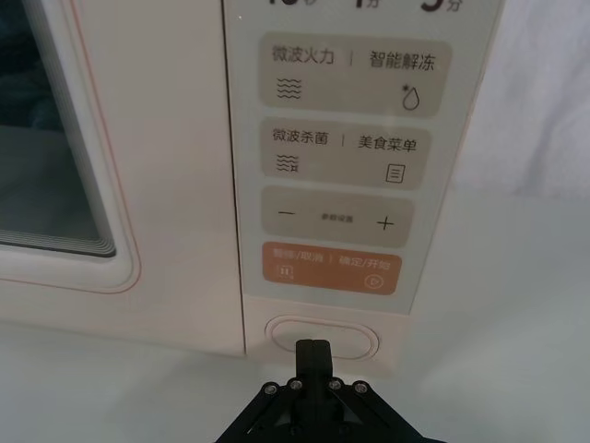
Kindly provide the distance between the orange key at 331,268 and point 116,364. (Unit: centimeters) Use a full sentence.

The distance of the orange key at 331,268 from point 116,364 is about 14.8 centimeters.

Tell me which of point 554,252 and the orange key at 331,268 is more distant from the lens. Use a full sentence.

Of point 554,252 and the orange key at 331,268, the one farther from the camera is point 554,252.

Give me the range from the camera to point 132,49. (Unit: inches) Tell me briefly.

From the lens, point 132,49 is about 4.7 inches away.

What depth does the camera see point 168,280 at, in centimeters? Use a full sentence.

In this image, the depth of point 168,280 is roughly 17.8 centimeters.

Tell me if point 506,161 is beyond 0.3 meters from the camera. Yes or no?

yes

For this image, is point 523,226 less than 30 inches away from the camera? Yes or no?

yes

